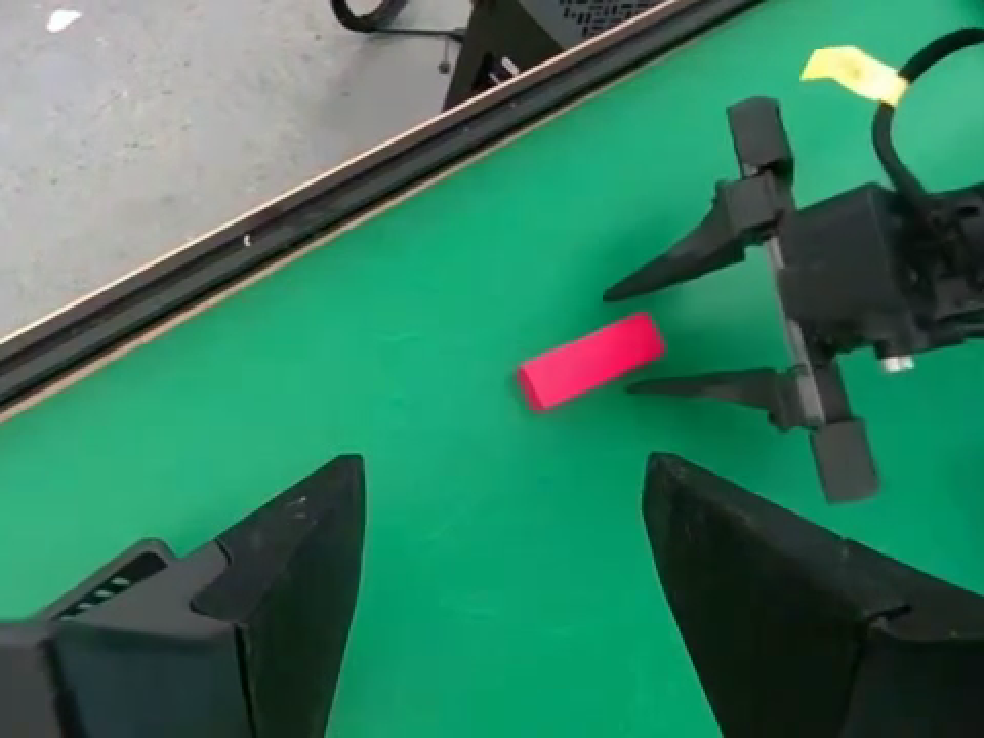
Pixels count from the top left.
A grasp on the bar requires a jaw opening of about 0.026 m.
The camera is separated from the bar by 0.330 m.
